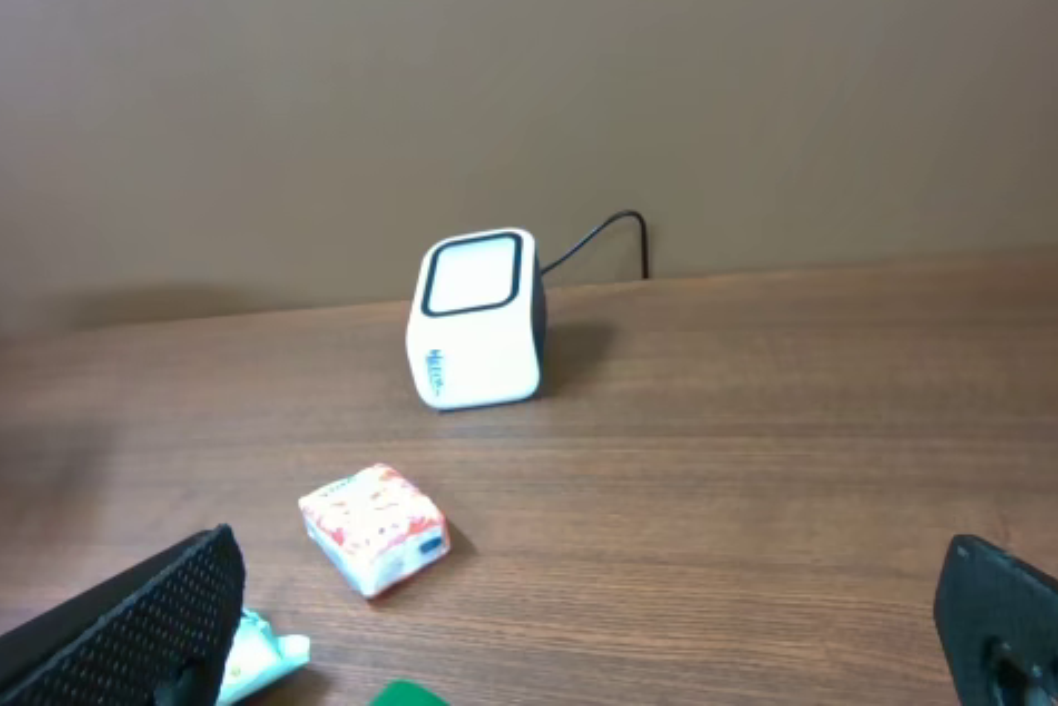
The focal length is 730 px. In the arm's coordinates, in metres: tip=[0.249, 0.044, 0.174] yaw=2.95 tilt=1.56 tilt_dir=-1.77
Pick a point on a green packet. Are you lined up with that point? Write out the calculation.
Green packet: pixel (268, 658)
Where the gripper would land if it went straight down: below the picture
Gap right in the picture ~ -0.172 m
Gap up in the picture ~ 0.142 m
Picture right, in the arm's axes = (cos(yaw), sin(yaw)) = (cos(2.95), sin(2.95)) = (-0.982, 0.190)
Picture up, in the arm's axes = (-sin(yaw), cos(yaw)) = (-0.190, -0.982)
Move = gap right * picture right + gap up * picture up = -0.172 * (-0.982, 0.190) + 0.142 * (-0.190, -0.982) = (0.142, -0.172) m
Goal = tip + move = (0.249, 0.044) + (0.142, -0.172) = (0.391, -0.128) m
Distance to move = sqrt(0.142**2 + (-0.172)**2) = 0.223 m
Lined up (within 0.02 m)? 0.223 >= 0.02, so no
